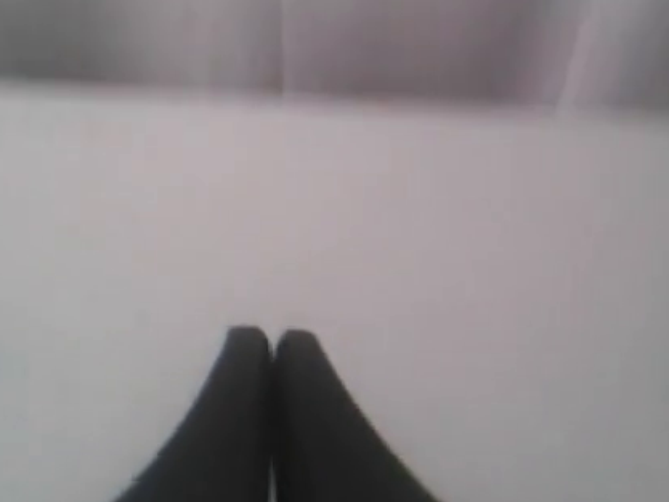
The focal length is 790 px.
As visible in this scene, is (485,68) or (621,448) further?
(485,68)

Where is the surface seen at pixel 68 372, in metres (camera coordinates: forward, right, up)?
(0.467, -0.158, -0.072)

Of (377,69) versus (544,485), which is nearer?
(544,485)

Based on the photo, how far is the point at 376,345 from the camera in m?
0.488

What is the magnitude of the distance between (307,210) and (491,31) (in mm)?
210

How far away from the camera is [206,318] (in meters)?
0.497

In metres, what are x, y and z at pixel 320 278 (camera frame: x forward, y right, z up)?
(0.522, -0.010, -0.018)

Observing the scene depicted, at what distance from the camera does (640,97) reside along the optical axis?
0.648 metres

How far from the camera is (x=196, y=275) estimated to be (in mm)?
520

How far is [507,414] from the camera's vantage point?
0.462 metres

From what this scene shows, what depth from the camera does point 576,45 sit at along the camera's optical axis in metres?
0.624

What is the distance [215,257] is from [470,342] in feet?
0.572

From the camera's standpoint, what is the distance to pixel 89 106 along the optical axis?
641 mm

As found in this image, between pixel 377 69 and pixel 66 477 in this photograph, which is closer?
pixel 66 477

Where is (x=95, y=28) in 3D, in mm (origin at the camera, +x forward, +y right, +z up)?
(631, -197, 184)

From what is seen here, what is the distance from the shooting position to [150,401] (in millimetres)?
457

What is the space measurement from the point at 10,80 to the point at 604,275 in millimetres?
507

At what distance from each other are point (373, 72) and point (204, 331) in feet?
0.914

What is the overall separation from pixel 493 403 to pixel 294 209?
0.192 meters

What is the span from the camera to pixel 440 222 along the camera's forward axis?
22.03 inches

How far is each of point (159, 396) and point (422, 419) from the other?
0.492 feet
